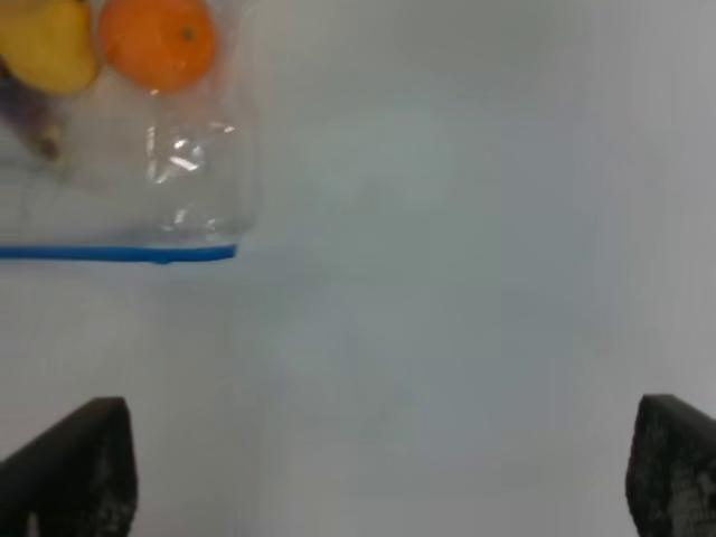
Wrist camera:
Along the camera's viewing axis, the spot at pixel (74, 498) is 10 centimeters out.
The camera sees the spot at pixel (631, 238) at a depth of 39 centimeters.
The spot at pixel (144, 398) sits 45 centimeters from the camera.
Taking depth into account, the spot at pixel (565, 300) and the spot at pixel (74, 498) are 33 centimeters apart.
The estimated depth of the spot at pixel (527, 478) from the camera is 37 centimeters.
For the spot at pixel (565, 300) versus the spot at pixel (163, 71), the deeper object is the spot at pixel (163, 71).
